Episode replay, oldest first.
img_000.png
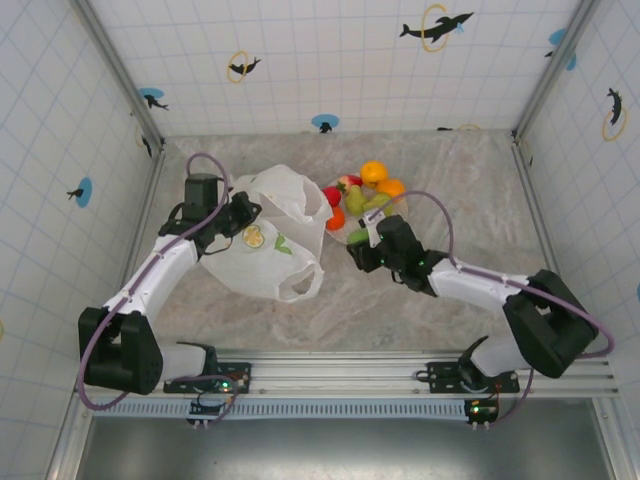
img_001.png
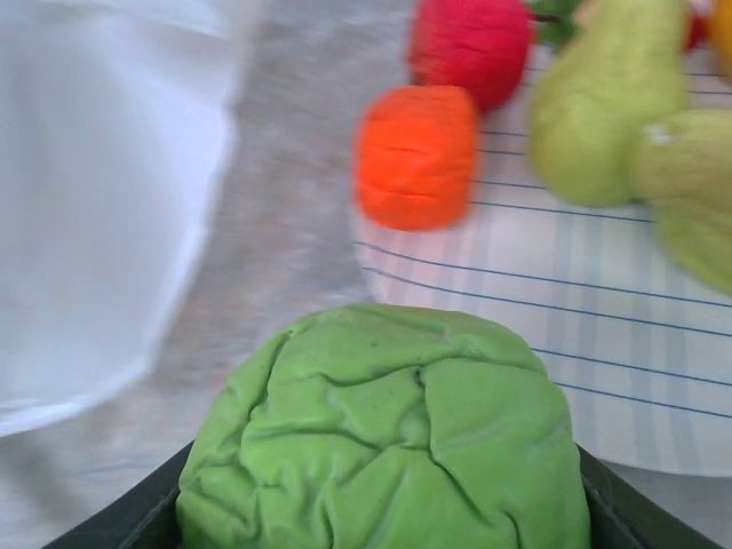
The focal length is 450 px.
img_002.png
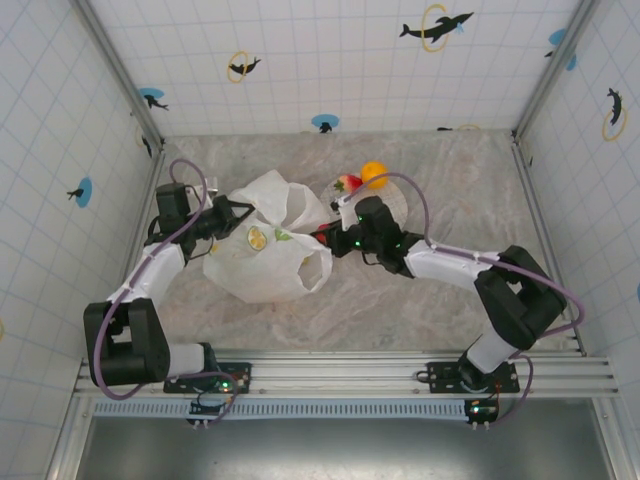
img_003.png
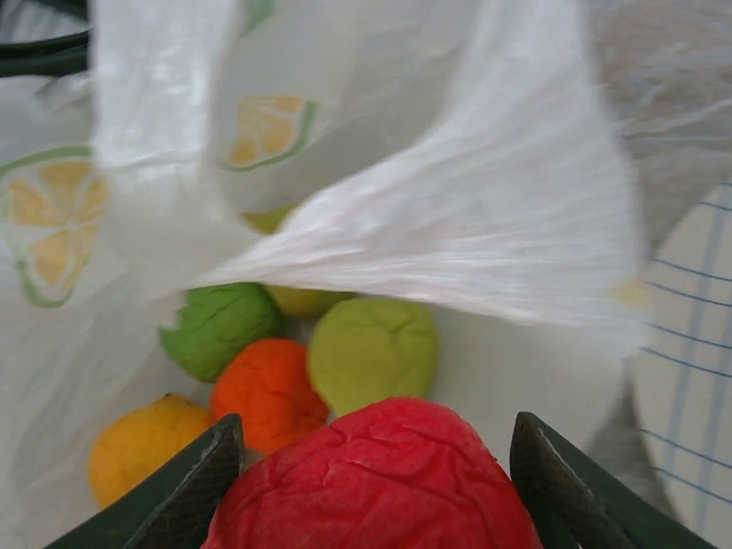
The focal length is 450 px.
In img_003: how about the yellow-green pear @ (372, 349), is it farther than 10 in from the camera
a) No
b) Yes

a)

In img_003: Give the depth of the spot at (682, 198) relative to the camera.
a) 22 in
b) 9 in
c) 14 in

b)

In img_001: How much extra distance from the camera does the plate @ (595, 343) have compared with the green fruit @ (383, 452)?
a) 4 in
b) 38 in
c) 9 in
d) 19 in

a)

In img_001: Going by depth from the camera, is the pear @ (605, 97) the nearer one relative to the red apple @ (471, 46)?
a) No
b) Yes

b)

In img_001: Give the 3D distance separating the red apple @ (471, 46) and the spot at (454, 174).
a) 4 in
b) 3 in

b)

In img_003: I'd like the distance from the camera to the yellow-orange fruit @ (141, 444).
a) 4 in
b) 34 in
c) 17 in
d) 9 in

d)

